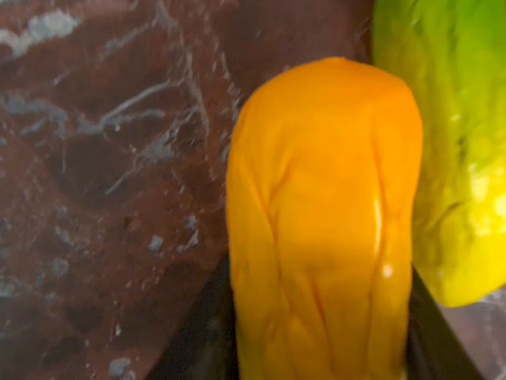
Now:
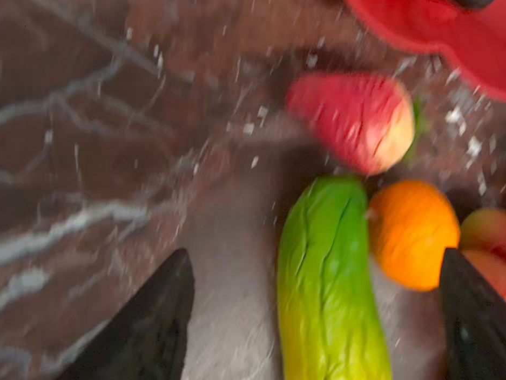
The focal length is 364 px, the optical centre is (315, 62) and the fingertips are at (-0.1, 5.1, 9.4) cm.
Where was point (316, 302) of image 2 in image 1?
[444, 41]
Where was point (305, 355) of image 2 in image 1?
[427, 111]
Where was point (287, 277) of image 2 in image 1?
[393, 22]
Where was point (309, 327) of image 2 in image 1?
[432, 76]
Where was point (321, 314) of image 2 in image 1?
[452, 56]
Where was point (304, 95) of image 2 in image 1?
out of view
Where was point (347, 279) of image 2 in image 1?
[488, 17]
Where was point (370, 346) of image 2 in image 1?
out of view
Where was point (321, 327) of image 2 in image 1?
[452, 73]
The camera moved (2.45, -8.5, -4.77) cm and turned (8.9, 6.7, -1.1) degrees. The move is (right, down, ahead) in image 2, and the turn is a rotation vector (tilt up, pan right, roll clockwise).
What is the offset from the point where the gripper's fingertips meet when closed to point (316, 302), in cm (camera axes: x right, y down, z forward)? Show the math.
Match in image 1: (444, 41)
Lens distortion: small, but non-square pixels can throw off triangulation
Depth by eye ≈ 15.7 cm
Right of the camera ≈ 0.0 cm
Down from the camera ≈ 9.7 cm
From the fingertips = (right, down, depth) - fingertips = (0.0, 9.7, 15.7) - (-0.1, 5.1, 9.4) = (0.1, 4.6, 6.3) cm
Between the fingers? no
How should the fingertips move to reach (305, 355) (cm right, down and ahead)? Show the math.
Match in image 1: (427, 111)
Lens distortion: small, but non-square pixels can throw off triangulation
Depth by eye ≈ 15.4 cm
Right of the camera ≈ -0.4 cm
Down from the camera ≈ 11.6 cm
From the fingertips = (right, down, depth) - fingertips = (-0.4, 11.6, 15.4) - (-0.1, 5.1, 9.4) = (-0.3, 6.5, 6.0) cm
Between the fingers? no
